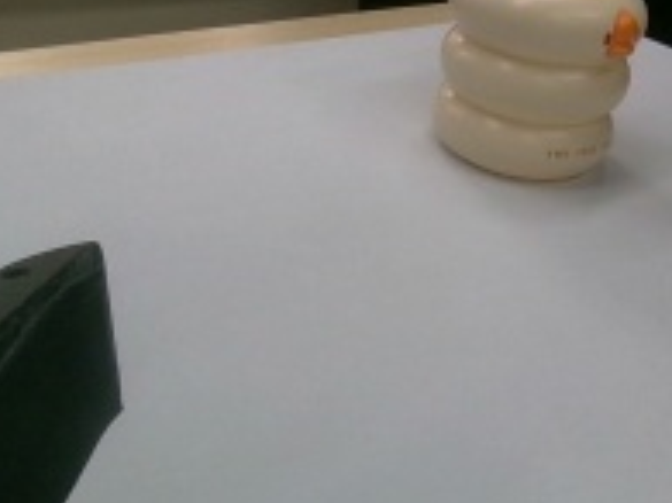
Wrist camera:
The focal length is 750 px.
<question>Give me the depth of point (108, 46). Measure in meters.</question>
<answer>The depth is 0.556 m.</answer>
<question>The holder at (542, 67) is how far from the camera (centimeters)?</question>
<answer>Estimated at 35.6 cm.</answer>
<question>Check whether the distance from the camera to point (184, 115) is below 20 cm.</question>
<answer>no</answer>
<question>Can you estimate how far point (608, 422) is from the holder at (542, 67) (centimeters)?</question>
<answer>18.2 cm or so.</answer>
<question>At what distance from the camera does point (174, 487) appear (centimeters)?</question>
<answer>About 21.9 cm.</answer>
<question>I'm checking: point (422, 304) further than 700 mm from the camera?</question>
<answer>no</answer>
